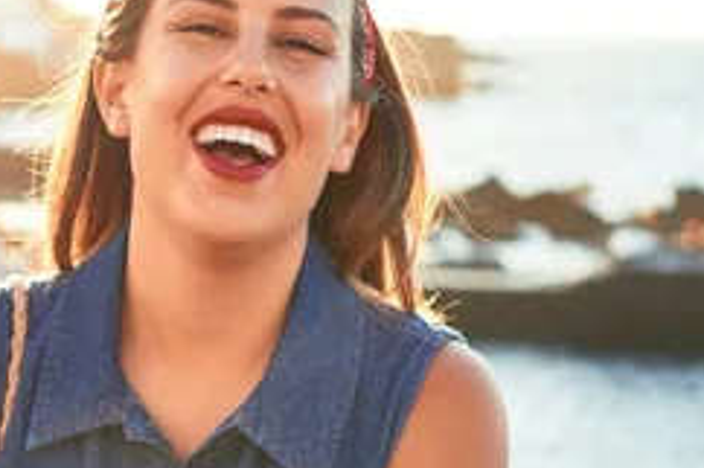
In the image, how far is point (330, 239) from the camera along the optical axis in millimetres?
2127

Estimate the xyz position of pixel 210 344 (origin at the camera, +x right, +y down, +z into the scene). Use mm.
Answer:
(-164, 129, 1965)

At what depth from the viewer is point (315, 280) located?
199cm

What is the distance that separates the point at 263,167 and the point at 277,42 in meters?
0.14

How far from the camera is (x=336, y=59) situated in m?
1.91

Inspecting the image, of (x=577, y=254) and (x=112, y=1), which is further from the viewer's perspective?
(x=577, y=254)

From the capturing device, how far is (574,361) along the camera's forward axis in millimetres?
41839

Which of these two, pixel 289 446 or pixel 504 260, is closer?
pixel 289 446

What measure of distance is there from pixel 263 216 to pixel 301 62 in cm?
18

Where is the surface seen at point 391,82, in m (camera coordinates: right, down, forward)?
(0.05, -0.19, 2.09)

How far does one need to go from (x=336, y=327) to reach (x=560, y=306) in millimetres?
41675

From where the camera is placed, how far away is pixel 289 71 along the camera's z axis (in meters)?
1.87

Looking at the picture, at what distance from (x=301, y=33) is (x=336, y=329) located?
34 centimetres

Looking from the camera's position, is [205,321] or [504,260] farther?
[504,260]

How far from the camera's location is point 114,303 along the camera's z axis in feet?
6.57

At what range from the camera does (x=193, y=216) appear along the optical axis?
72.7 inches

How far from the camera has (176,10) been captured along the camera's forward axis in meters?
1.89

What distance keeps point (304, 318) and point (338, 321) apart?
0.13 ft

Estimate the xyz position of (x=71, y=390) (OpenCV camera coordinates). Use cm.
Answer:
(-32, 18, 194)

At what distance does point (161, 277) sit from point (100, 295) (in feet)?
0.31

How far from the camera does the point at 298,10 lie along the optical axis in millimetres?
1890
